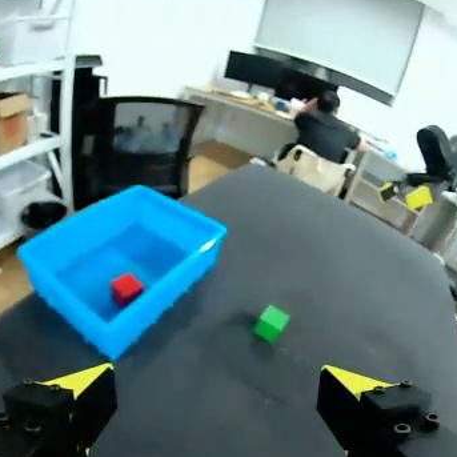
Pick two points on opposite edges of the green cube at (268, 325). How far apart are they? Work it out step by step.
Actual size ≈ 4.4 cm
Opposite edges: (260, 339), (279, 310)
Size in the image = √((279 - 260)² + (339 - 310)²) = 35 px
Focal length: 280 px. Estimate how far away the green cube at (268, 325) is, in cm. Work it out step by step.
Distance from the camera = focal length × actual size / size in the image = 280 × 4.4 / 35 = 35.2 cm
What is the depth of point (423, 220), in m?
2.39
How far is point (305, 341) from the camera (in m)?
0.36
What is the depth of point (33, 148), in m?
1.05
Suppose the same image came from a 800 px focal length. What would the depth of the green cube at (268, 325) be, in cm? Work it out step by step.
Distance from the camera = focal length × actual size / size in the image = 800 × 4.4 / 35 = 100.6 cm
